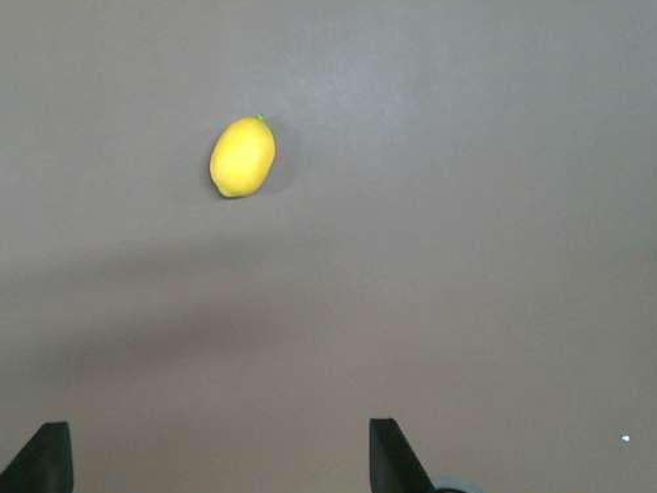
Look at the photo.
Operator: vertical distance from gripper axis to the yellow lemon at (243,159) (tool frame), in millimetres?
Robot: Shift 102 mm up to line up.
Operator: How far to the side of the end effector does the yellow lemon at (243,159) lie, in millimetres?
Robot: That's 2 mm right.
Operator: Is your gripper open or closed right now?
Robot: My gripper is open, with its two fingers spread apart.
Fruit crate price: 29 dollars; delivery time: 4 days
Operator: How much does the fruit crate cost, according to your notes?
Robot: The fruit crate costs 29 dollars.
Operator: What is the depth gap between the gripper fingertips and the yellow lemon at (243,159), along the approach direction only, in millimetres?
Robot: Roughly 364 mm ahead of the tips.
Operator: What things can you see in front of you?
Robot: A yellow lemon, a tiny white speck and dark gripper fingers.
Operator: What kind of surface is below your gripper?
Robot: It is a plain, smooth, greyish-brown surface.
